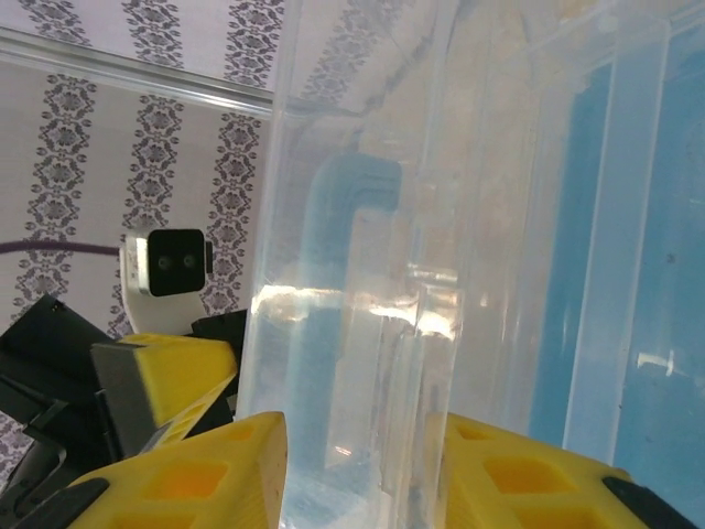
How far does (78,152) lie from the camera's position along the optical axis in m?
0.69

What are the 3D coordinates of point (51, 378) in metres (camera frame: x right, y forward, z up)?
(-0.189, 0.268, -0.068)

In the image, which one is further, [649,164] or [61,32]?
[61,32]

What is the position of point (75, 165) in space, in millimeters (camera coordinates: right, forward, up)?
(-448, 693, 167)

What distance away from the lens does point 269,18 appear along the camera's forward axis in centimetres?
56.2

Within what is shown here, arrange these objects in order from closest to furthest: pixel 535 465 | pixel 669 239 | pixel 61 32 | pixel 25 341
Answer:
pixel 535 465 < pixel 669 239 < pixel 25 341 < pixel 61 32

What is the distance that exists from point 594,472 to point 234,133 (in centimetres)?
80.1

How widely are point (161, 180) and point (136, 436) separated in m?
0.64

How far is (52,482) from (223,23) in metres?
0.56

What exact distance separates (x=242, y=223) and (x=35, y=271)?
329 mm

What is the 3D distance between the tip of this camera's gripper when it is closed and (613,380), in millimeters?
126

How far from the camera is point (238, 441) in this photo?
0.08 meters

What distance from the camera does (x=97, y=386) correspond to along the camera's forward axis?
0.28 m

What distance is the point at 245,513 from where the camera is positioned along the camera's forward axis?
0.205 feet

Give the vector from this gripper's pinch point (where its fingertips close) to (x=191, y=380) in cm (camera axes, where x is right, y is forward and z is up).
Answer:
(-6.9, 9.0, -1.2)

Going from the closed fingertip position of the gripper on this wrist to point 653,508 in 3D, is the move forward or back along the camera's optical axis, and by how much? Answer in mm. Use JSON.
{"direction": "back", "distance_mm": 37}

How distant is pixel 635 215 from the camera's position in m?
0.17

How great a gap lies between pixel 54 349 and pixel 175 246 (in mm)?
103

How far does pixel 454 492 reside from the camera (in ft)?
0.23

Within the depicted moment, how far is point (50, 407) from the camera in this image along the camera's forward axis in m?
0.27

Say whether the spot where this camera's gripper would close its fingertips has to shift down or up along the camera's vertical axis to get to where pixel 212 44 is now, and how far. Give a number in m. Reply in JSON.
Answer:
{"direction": "up", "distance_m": 0.368}

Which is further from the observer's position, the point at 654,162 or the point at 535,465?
the point at 654,162

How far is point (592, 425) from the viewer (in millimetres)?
173

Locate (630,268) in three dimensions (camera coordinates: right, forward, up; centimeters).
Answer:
(10.8, 16.7, 0.0)

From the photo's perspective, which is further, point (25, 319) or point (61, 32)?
point (61, 32)

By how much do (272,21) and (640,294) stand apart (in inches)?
22.30

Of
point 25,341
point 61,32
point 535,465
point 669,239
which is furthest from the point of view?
point 61,32
